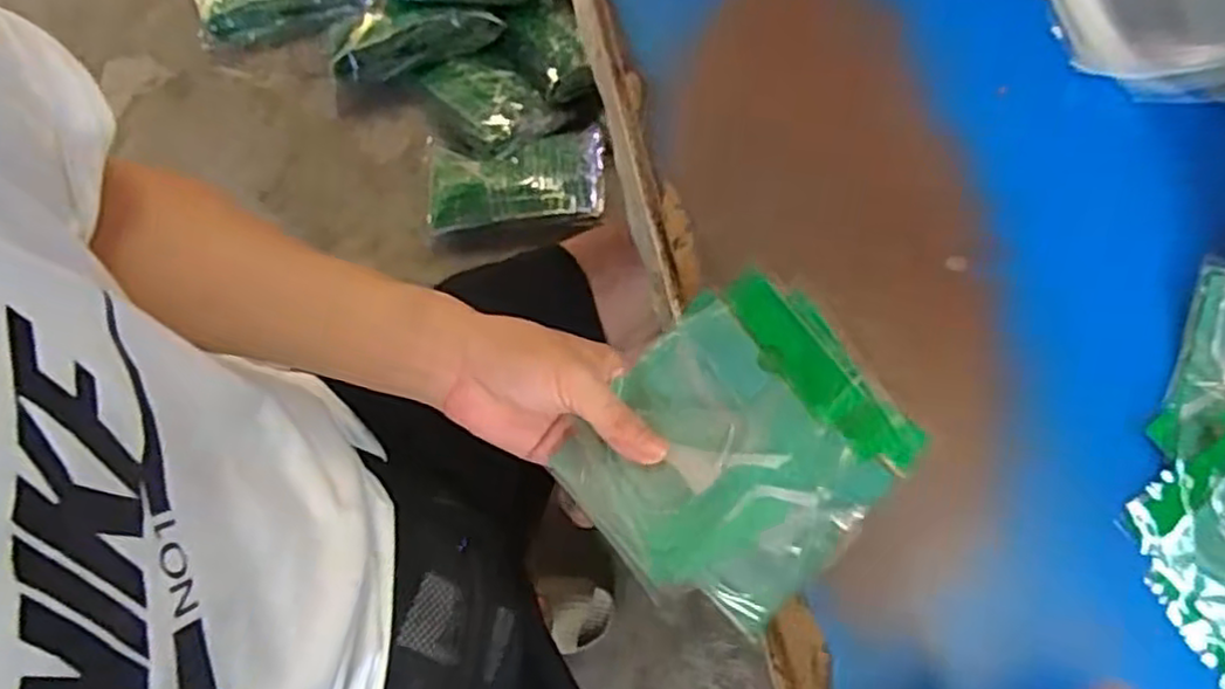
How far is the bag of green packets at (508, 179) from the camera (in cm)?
121.3
